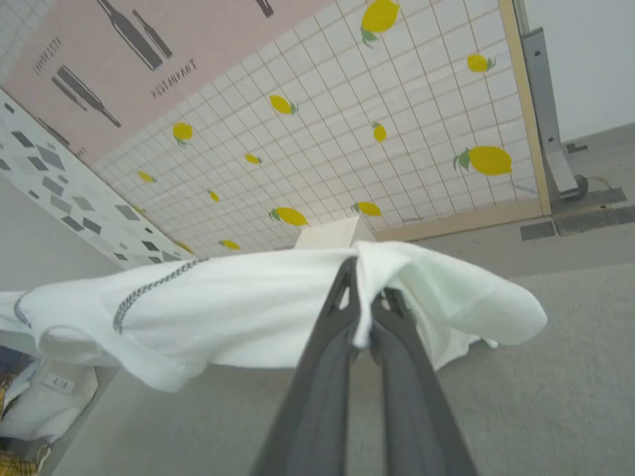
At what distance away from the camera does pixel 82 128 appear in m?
1.03

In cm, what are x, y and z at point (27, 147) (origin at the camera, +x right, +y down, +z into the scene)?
(-99.2, -31.0, 119.1)

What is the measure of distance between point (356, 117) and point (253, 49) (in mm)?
253

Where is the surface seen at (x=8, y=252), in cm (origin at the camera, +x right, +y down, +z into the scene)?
(-138.2, 6.4, 156.8)

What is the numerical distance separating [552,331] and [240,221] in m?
1.00

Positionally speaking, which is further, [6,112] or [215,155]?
[6,112]

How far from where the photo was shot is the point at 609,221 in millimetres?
628

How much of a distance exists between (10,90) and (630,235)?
1635mm

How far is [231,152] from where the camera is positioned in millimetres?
918

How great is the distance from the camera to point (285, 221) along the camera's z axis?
3.499 ft

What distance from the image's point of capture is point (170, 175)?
1067 millimetres

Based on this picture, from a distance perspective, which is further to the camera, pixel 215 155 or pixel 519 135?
pixel 215 155

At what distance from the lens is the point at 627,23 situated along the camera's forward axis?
57.0 centimetres

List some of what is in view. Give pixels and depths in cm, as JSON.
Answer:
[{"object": "bin", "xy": [47, 407], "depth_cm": 136.4}]

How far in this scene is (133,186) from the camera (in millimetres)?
1167

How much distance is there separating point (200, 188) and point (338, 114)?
55.1 cm

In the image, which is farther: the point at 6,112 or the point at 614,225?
the point at 6,112

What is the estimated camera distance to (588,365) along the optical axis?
0.22 metres
